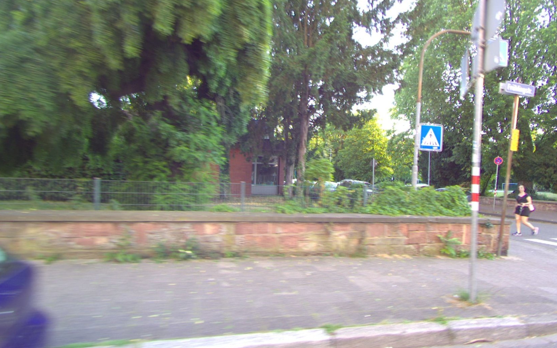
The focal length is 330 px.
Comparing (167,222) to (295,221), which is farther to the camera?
(295,221)

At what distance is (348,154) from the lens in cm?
4993

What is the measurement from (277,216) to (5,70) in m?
4.39

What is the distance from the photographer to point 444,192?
24.0ft

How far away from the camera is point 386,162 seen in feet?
158

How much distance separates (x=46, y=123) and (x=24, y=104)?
161cm

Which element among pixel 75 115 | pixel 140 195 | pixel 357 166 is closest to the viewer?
pixel 75 115

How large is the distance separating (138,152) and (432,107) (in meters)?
21.5

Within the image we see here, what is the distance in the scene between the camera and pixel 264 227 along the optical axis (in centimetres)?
569

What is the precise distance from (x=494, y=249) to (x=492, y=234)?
30 centimetres

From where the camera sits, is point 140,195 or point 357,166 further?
point 357,166

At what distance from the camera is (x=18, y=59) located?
4552 mm

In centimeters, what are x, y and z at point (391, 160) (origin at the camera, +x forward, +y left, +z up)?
(4653, -1571, 173)

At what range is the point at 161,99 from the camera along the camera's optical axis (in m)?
7.42

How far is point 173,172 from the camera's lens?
6945 millimetres

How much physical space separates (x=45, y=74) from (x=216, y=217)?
326 centimetres

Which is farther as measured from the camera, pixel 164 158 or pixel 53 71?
pixel 164 158

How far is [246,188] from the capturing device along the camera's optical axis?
19.2m

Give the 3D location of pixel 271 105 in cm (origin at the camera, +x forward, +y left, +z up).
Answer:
(1255, 27, 247)

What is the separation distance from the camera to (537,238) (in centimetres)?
956

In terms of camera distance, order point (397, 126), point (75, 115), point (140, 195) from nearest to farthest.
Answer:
point (75, 115) → point (140, 195) → point (397, 126)

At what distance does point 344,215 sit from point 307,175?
5.25ft

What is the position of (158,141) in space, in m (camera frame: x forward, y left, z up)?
(6.82, 2.48, 0.64)
